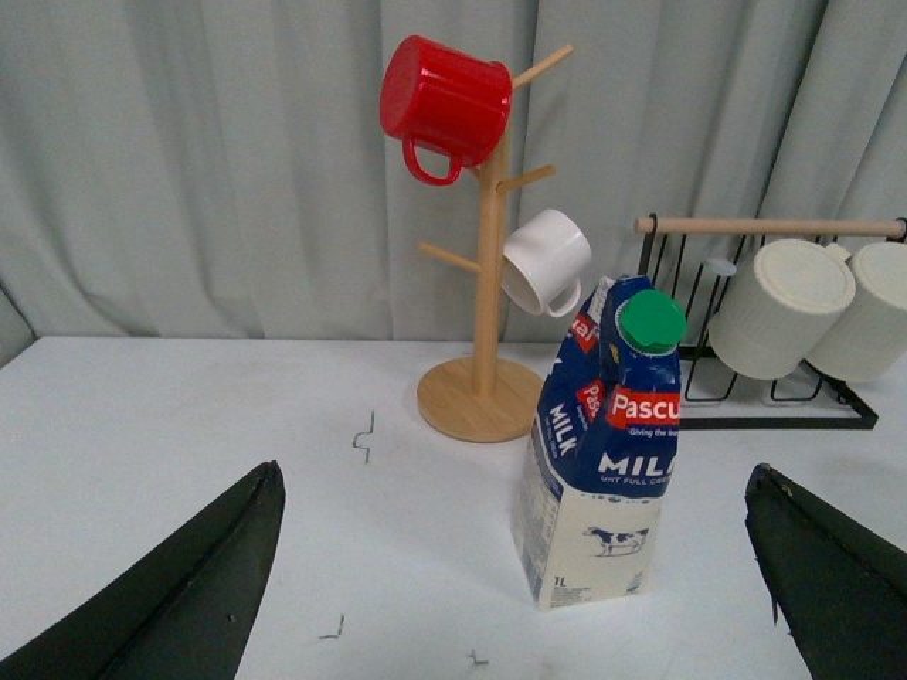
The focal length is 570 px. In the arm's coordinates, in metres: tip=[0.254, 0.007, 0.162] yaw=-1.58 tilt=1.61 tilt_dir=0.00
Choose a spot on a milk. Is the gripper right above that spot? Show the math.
Milk: pixel (601, 456)
Where the gripper would land: below the picture
Offset right in the picture ~ 0.070 m
Offset up in the picture ~ 0.148 m
Picture right, in the arm's axes = (cos(yaw), sin(yaw)) = (cos(-1.58), sin(-1.58)) = (-0.009, -1.000)
Picture up, in the arm's axes = (-sin(yaw), cos(yaw)) = (1.000, -0.009)
Move = offset right * picture right + offset up * picture up = 0.070 * (-0.009, -1.000) + 0.148 * (1.000, -0.009) = (0.147, -0.071) m
New position = tip + move = (0.254, 0.007) + (0.147, -0.071) = (0.401, -0.064) m
Distance to move = sqrt(0.147**2 + (-0.071)**2) = 0.163 m
Lined up (within 0.02 m)? 0.163 >= 0.02, so no
